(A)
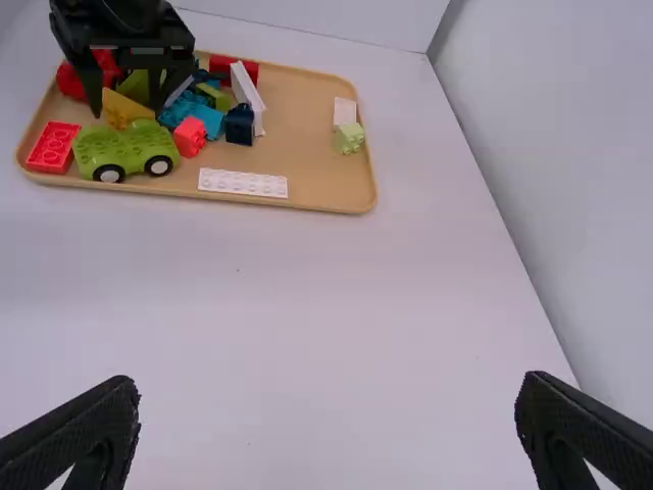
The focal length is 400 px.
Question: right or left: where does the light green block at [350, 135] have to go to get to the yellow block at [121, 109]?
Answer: left

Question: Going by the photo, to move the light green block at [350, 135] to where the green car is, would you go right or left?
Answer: left

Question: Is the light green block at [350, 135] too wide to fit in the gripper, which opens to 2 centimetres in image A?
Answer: Yes.

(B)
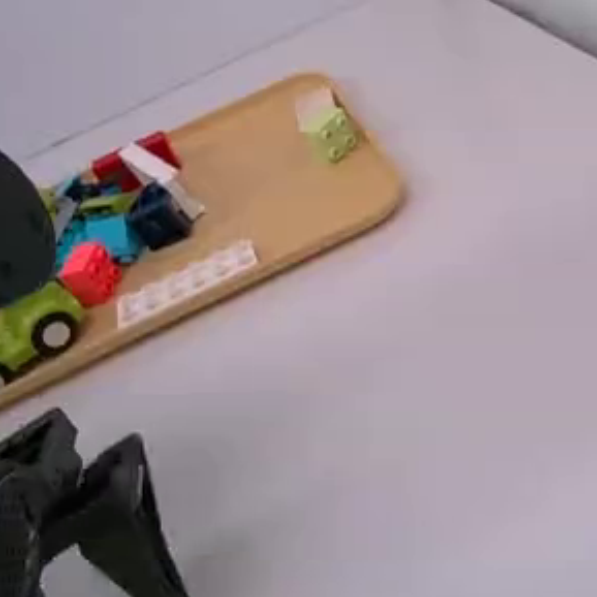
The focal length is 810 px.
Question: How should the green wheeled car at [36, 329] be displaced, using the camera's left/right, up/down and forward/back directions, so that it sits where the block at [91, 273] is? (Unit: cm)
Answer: right by 2.3, up by 3.3 and forward by 3.1

